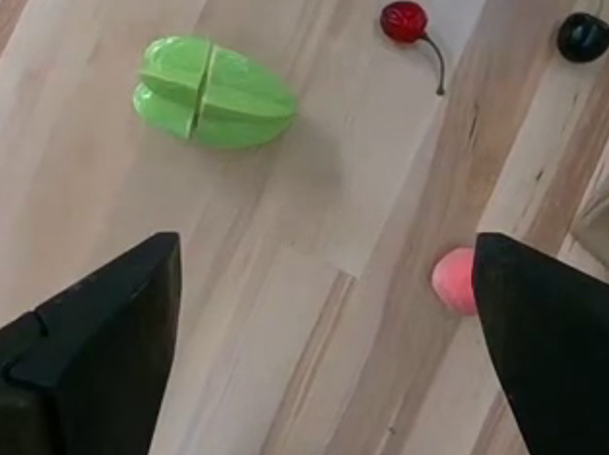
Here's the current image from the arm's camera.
Prompt: Would nudging the red cherry at (402,18) leftward in the camera's view give it more room from the light green ridged fruit at (212,99)?
Response: No

Prompt: From the camera's viewpoint, on which side of the light green ridged fruit at (212,99) is the dark ball not located: right or left?
Response: Left

Prompt: Scanned at equal distance, which of the dark ball or the light green ridged fruit at (212,99) would fill fewer pixels of a time-of-flight sensor's image?
Response: The dark ball

Prompt: If a list named the light green ridged fruit at (212,99) as the bulky one and the dark ball as the compact one, would the list contain an error?
Response: No

Prompt: Excluding the object nearer the left edge of the view, which one remains, the dark ball or the red cherry at (402,18)?
Response: The dark ball

